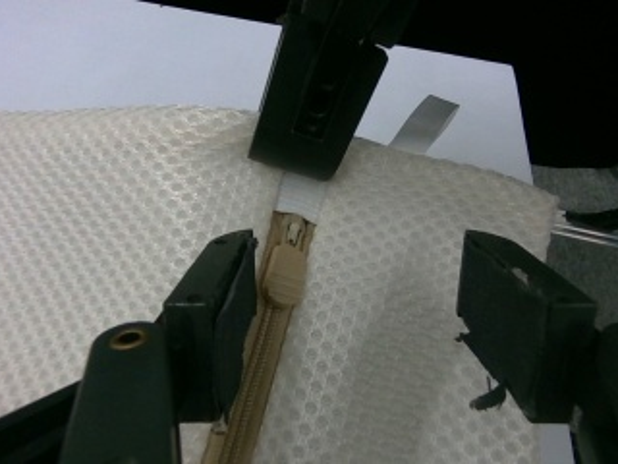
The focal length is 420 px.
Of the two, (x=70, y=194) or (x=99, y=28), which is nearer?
(x=70, y=194)

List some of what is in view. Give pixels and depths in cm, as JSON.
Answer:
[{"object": "slider", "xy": [284, 273], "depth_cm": 11.8}, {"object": "zipper", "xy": [255, 385], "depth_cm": 11.3}]

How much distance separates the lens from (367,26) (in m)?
0.09

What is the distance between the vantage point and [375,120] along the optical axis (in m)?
0.24

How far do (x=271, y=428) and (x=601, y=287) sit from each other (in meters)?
1.15

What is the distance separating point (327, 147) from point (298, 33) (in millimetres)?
28

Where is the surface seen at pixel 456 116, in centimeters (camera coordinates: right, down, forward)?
(8.7, -6.8, 24.4)

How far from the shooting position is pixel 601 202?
113.7 cm

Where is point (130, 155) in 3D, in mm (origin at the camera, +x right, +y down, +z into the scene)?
(-53, -23, 127)

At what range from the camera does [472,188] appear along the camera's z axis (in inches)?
4.94

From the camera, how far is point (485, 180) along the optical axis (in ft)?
0.41

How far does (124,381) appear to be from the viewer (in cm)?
5.5

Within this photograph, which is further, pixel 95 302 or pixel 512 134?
pixel 512 134

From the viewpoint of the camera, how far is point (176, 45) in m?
0.28

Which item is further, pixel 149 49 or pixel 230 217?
pixel 149 49

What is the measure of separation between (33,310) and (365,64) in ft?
0.39

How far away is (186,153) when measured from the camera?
0.405 ft

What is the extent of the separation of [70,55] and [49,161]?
174 mm
